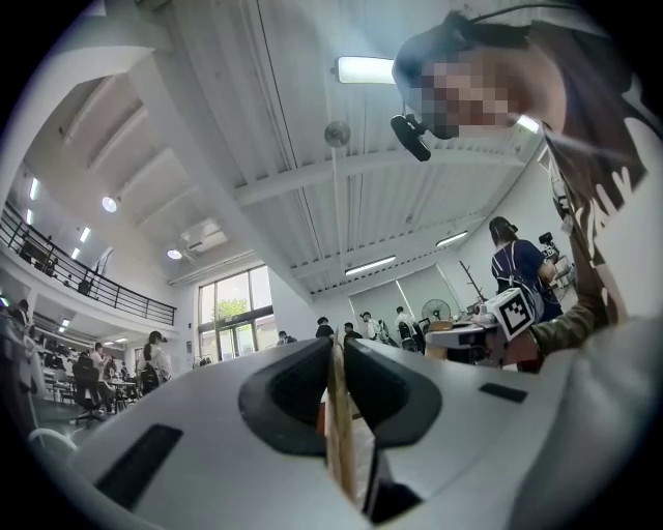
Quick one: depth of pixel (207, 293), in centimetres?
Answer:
543.5 centimetres
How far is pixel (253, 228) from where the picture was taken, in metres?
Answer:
1.631 metres
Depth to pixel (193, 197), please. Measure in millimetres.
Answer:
3799 millimetres
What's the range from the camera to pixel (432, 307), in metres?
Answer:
3.789 metres
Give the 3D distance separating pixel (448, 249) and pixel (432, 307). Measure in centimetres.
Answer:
297.0 centimetres
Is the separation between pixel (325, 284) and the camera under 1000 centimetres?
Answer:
yep
